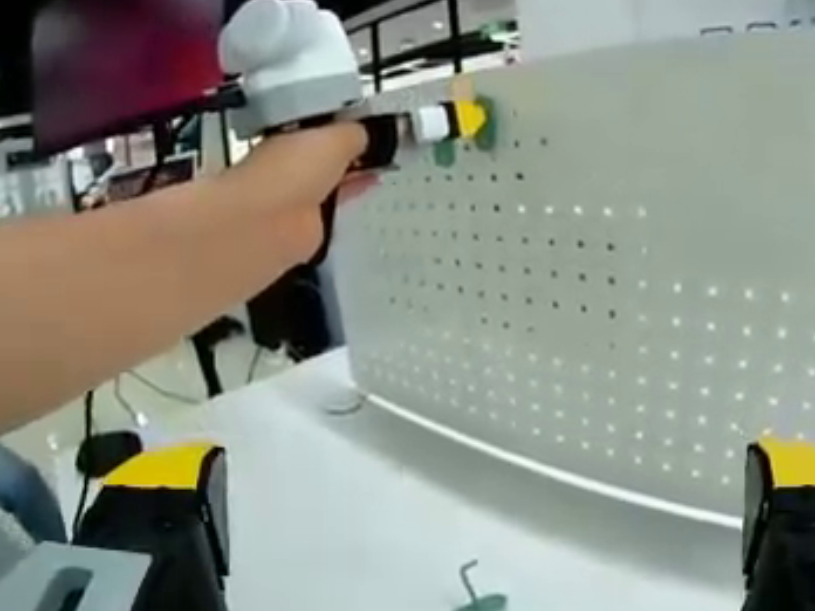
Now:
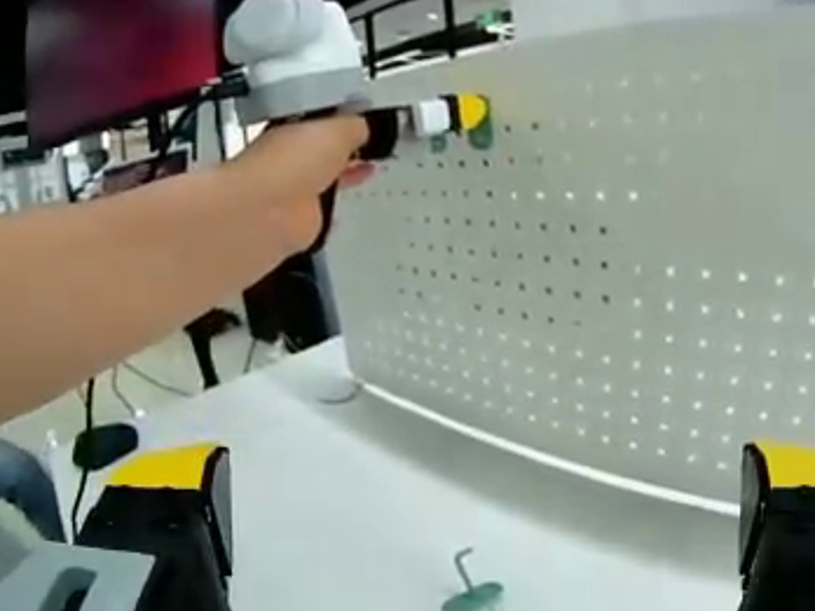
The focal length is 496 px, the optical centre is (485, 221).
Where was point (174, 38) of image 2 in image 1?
[182, 45]
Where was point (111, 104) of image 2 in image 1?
[118, 109]
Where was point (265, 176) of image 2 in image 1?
[266, 185]
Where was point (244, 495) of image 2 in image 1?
[244, 500]
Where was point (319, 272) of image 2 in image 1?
[323, 282]
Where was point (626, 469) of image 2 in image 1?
[631, 483]
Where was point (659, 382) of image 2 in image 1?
[663, 397]
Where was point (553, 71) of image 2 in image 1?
[561, 86]
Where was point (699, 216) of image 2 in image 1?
[704, 232]
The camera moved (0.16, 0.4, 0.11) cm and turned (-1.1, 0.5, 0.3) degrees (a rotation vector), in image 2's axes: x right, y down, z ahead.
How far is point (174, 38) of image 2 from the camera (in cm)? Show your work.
Match in image 1: (182, 45)
Lens distortion: too large to triangulate
Depth by eye ≈ 62.4 cm
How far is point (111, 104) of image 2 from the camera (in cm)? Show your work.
Match in image 1: (118, 109)
Lens distortion: too large to triangulate
Depth by eye ≈ 66.7 cm
